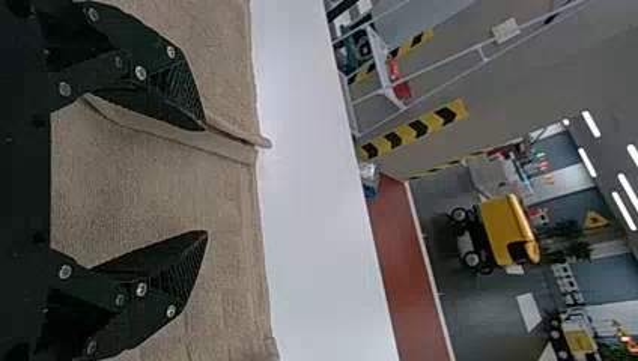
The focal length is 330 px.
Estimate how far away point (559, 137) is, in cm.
1045.0
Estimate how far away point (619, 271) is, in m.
10.619
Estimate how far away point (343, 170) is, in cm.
46.8
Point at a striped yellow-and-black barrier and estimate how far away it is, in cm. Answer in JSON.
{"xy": [440, 118], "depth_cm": 211.0}
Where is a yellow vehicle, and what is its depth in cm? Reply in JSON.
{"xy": [495, 223], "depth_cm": 359.0}
